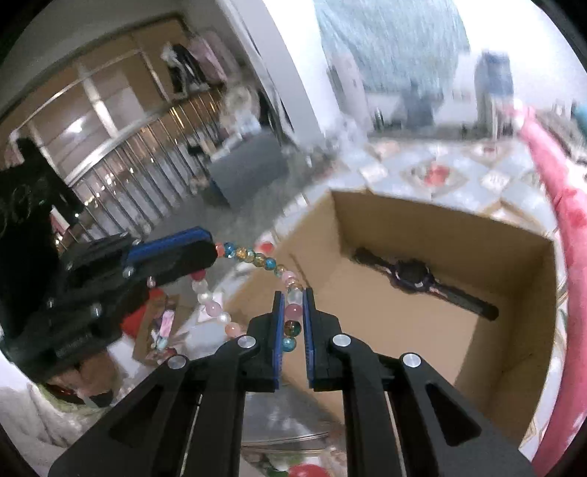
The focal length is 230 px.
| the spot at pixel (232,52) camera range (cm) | 177.3 |
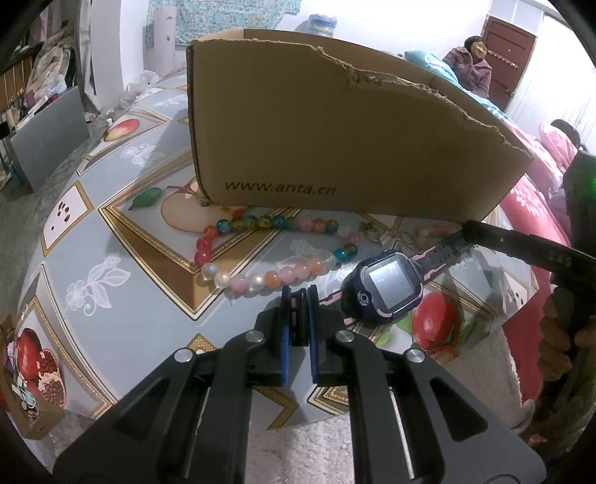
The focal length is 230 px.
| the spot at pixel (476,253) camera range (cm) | 18.4 |
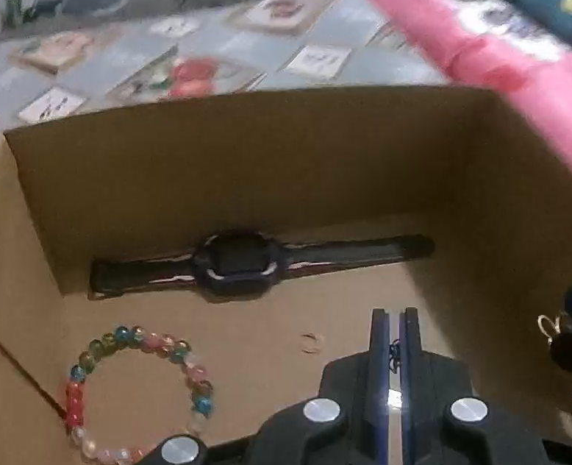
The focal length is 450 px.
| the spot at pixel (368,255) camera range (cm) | 29.6 |
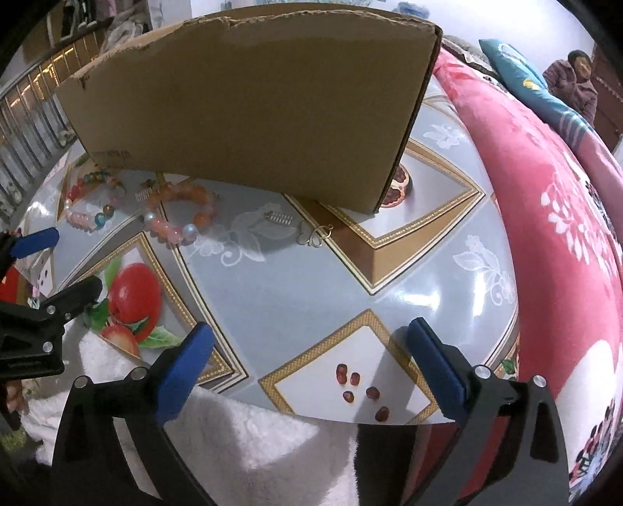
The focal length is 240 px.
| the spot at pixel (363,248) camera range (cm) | 13.7 |
